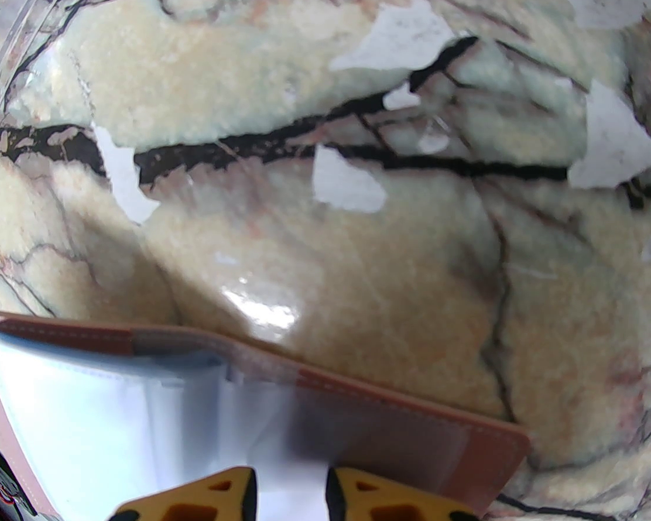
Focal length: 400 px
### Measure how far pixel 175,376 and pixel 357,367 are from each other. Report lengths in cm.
4.0

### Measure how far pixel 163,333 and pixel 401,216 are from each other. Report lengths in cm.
6.0

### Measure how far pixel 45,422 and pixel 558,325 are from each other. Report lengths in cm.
12.7

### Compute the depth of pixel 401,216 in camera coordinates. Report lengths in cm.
7.3

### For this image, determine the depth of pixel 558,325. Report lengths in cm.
6.9

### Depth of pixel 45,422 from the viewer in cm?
7.8

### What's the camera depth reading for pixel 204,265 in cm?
8.8

